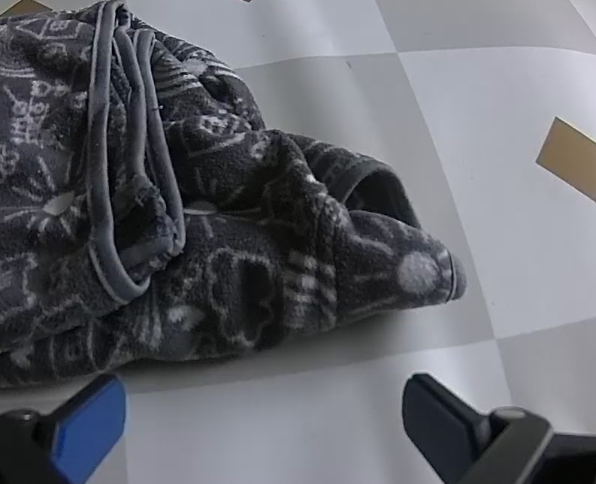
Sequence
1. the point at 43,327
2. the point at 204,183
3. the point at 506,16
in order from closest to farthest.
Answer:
the point at 43,327 < the point at 204,183 < the point at 506,16

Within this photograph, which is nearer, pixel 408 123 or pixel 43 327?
pixel 43 327

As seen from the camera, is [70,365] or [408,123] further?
[408,123]

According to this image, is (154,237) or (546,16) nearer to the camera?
(154,237)

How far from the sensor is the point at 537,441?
0.08 m

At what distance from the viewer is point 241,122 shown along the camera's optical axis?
26.2 cm

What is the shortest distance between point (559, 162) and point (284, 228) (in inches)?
7.00

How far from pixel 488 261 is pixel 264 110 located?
0.481 ft

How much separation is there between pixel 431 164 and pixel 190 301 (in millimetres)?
153

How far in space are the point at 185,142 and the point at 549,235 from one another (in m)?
0.19

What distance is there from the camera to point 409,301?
222 mm

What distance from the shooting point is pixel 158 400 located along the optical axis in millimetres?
232

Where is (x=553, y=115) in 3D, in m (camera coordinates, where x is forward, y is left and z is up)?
(0.317, -0.159, 0.079)

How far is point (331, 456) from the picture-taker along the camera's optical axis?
0.729 feet

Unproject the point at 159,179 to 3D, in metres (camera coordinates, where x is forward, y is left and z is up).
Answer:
(0.232, 0.058, 0.027)

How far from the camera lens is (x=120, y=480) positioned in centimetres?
21.5

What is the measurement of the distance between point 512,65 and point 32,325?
317 mm

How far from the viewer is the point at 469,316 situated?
9.97 inches

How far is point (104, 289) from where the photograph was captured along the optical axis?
19.7cm

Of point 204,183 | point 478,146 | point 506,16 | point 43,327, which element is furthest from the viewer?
point 506,16

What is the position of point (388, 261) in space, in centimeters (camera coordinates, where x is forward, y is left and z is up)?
(21.3, -3.5, -0.7)

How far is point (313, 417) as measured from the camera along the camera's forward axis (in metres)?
0.23

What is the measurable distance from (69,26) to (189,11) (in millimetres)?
111
